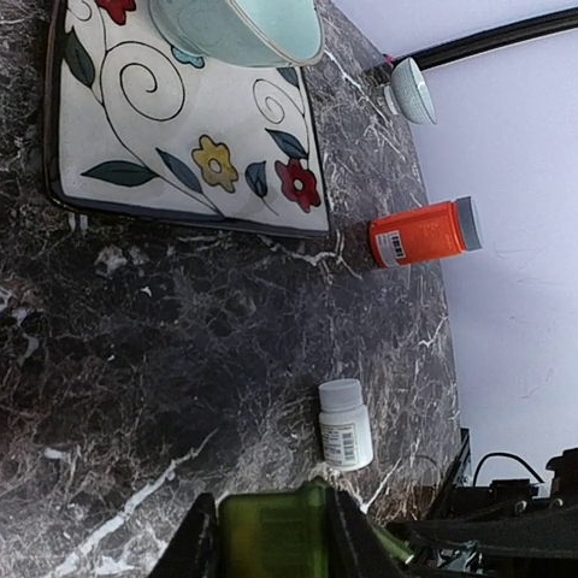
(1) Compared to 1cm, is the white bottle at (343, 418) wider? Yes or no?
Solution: Yes
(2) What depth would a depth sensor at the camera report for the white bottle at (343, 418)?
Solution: 25.7cm
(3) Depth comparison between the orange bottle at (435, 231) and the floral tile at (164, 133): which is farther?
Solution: The orange bottle
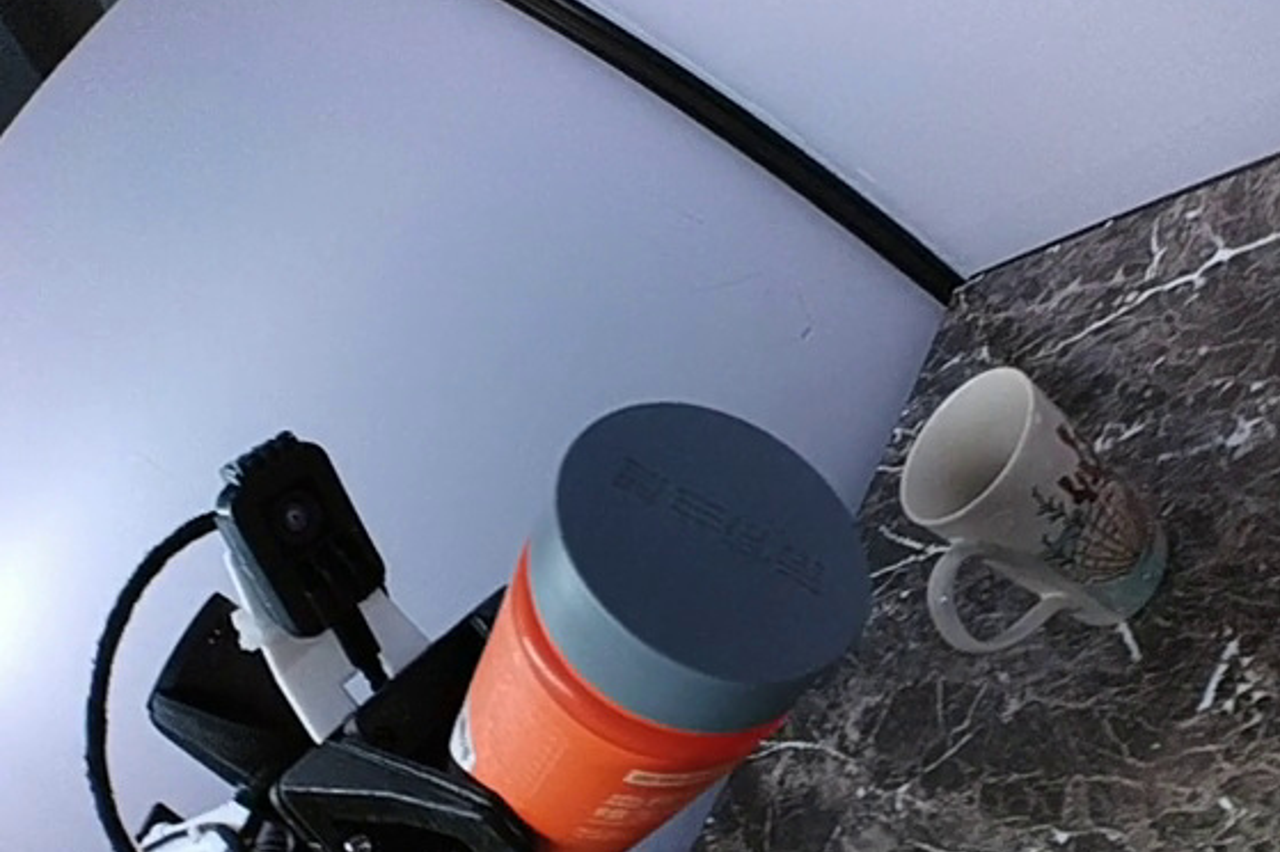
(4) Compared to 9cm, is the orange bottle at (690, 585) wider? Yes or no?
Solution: No
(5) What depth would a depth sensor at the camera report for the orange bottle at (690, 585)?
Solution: 10.3cm
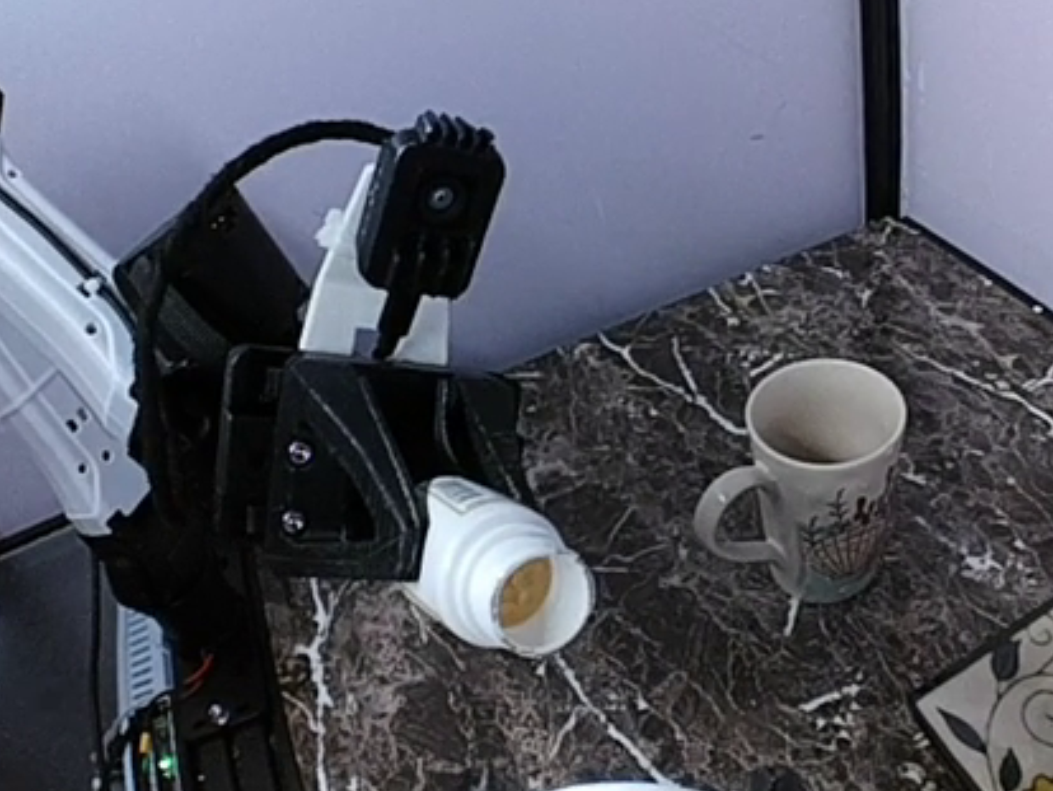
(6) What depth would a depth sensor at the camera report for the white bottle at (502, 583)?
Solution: 17.6cm
